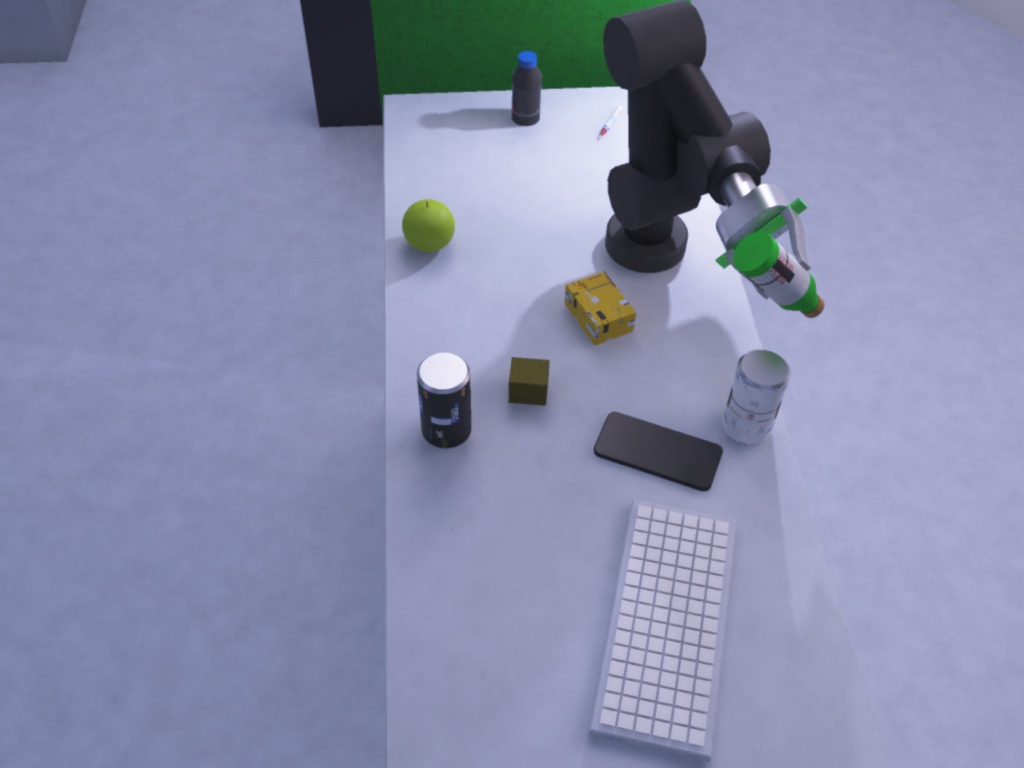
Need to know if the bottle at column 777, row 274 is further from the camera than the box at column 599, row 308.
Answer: no
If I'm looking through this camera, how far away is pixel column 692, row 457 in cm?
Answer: 136cm
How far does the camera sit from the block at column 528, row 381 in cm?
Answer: 139cm
